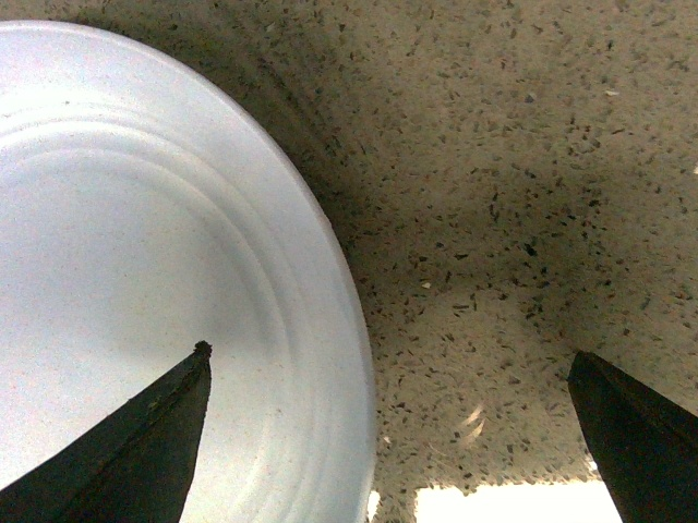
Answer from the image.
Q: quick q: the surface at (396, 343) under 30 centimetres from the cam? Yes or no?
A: Yes.
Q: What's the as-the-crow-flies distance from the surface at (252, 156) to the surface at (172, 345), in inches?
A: 2.4
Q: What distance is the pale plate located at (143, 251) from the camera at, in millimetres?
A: 133
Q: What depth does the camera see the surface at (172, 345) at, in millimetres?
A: 130
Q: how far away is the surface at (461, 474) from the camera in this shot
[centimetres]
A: 12.3
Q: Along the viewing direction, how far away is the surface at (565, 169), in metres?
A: 0.123
